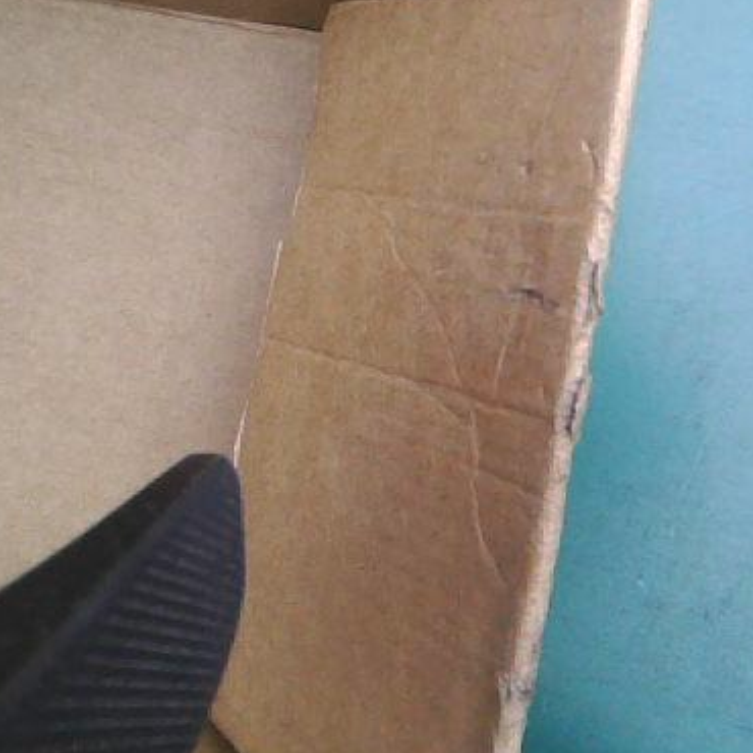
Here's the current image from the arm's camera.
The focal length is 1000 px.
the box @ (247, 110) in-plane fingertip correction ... Left by 8 cm, then up by 1 cm
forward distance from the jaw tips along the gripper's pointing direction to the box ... 18 cm
